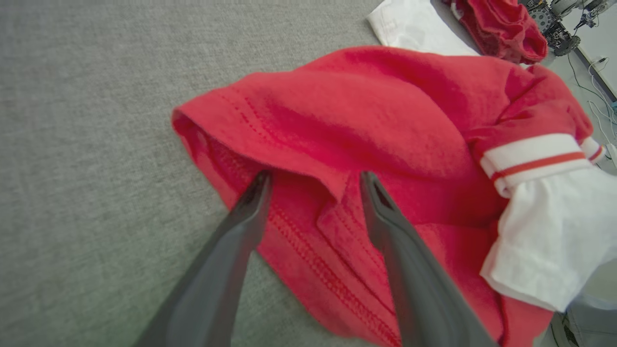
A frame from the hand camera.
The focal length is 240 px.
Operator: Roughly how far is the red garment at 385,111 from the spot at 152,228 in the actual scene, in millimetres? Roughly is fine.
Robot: 104 mm.
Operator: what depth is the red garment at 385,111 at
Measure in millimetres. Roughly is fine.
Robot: 107 mm.
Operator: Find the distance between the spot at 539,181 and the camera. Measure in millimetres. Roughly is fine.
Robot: 98 mm.
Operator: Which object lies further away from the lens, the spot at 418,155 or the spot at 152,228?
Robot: The spot at 418,155.
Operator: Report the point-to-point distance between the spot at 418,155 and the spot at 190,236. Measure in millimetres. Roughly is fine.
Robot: 102 mm.
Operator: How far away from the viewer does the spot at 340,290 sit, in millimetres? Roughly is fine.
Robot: 96 mm.
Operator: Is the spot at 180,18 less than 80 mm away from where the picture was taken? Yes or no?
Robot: No.
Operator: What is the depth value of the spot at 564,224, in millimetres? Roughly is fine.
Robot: 93 mm.
